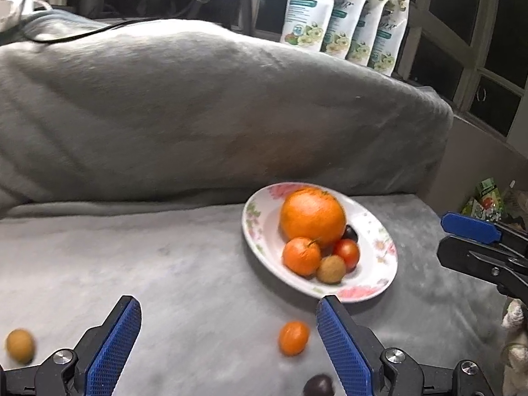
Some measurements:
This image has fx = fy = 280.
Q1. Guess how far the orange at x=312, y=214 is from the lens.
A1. around 27.1 centimeters

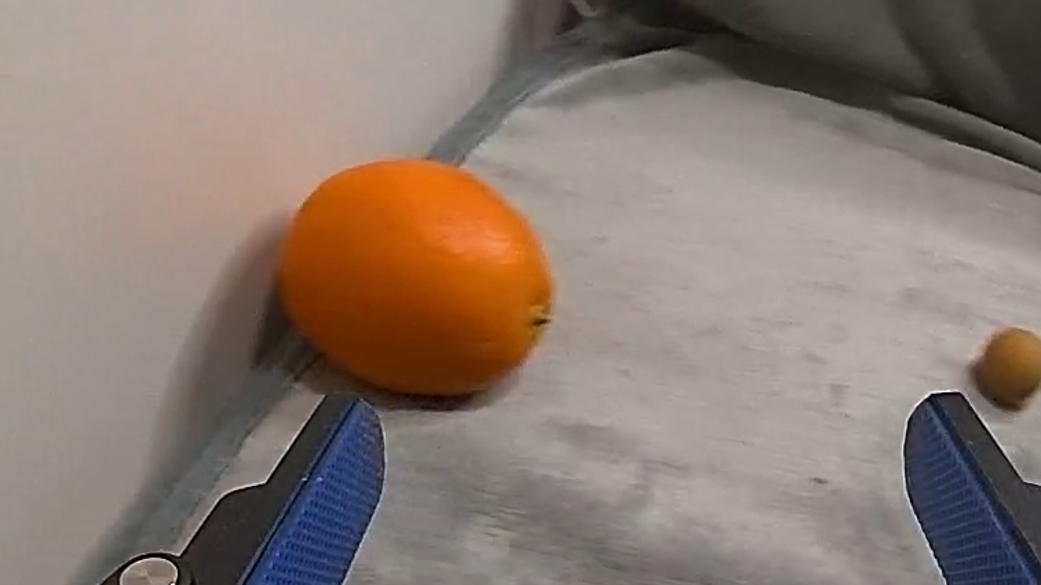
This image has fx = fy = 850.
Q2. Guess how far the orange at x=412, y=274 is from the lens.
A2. around 21.0 centimeters

